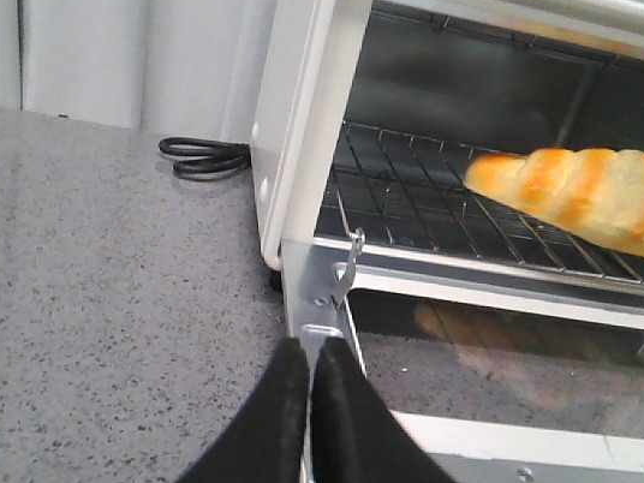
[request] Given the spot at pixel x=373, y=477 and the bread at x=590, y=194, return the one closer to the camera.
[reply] The spot at pixel x=373, y=477 is in front.
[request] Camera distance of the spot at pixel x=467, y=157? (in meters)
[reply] Approximately 0.543 metres.
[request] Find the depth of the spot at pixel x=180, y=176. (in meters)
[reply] Maybe 0.490 metres.
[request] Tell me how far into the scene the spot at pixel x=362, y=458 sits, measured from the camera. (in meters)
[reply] The camera is 0.074 metres from the spot at pixel x=362, y=458.
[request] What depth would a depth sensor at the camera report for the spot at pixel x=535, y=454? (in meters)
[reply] I'd estimate 0.234 metres.
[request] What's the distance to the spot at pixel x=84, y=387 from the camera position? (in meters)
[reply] 0.259 metres from the camera.
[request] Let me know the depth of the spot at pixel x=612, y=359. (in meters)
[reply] That's 0.373 metres.
